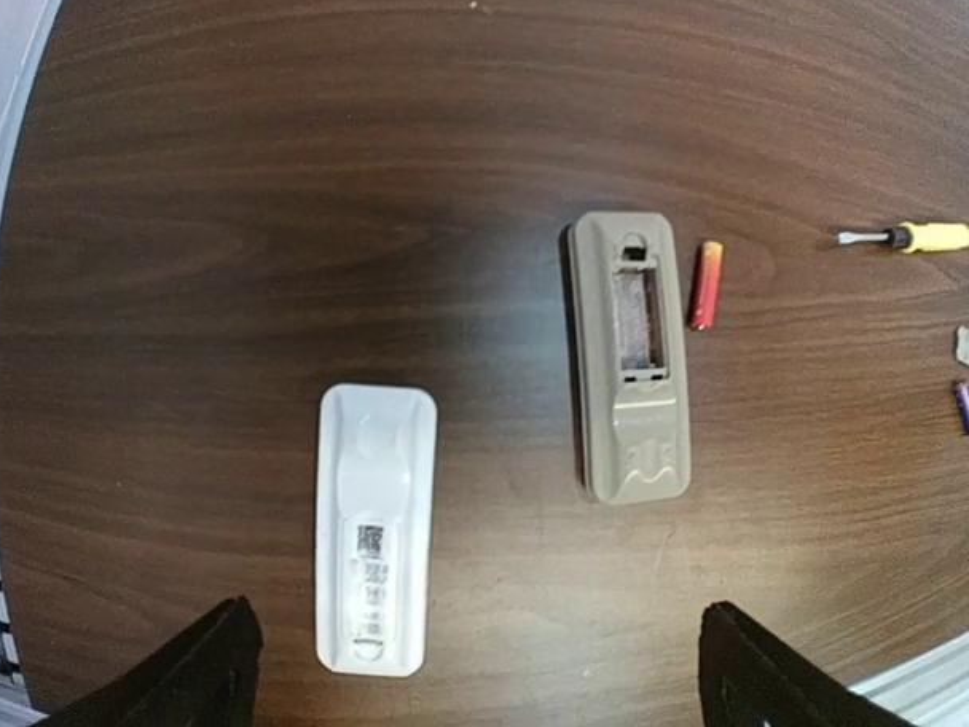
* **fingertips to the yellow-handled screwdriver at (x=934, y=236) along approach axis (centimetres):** 20.8
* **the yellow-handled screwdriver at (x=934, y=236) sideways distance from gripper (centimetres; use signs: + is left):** -30.0
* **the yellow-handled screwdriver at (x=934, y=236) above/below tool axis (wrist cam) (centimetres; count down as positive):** -5.5
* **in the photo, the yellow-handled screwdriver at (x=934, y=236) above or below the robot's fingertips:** above
